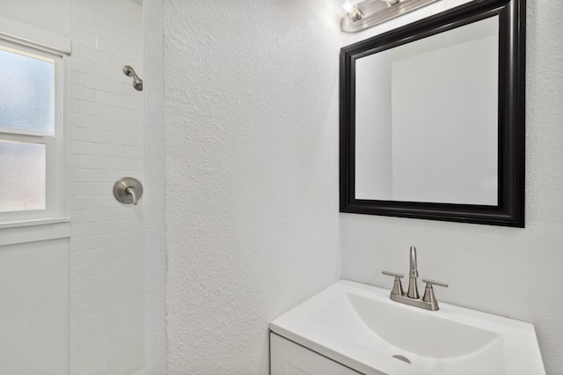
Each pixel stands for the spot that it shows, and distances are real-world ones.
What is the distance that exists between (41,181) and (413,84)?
1.89 m

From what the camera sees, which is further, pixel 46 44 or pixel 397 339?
pixel 46 44

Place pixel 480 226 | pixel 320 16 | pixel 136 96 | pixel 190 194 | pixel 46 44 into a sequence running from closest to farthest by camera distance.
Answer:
pixel 190 194, pixel 480 226, pixel 320 16, pixel 46 44, pixel 136 96

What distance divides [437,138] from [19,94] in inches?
78.2

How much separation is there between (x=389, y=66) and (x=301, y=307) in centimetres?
104

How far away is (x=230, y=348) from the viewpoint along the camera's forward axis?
2.46ft

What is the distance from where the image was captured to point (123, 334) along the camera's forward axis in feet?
5.47

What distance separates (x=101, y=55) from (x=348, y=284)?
1857mm

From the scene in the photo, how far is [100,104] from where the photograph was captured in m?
1.56

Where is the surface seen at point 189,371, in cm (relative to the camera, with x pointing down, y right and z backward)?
(46, -23, -66)

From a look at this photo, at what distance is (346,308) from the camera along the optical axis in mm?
1046

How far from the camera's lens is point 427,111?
3.39 ft

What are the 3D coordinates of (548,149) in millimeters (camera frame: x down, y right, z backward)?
(-118, 820, -813)

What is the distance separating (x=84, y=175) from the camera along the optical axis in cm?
150

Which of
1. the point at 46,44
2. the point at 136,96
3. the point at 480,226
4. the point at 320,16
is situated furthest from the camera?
the point at 136,96

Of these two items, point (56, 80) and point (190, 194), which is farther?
point (56, 80)

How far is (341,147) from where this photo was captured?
1232 millimetres

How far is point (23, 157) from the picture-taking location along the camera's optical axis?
4.50ft

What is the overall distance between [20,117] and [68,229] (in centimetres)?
62

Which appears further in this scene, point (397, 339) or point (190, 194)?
point (397, 339)

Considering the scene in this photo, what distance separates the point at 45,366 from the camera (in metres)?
1.37

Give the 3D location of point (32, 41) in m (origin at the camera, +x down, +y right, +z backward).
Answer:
(-0.73, -1.25, -1.33)

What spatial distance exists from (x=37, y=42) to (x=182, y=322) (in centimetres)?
161
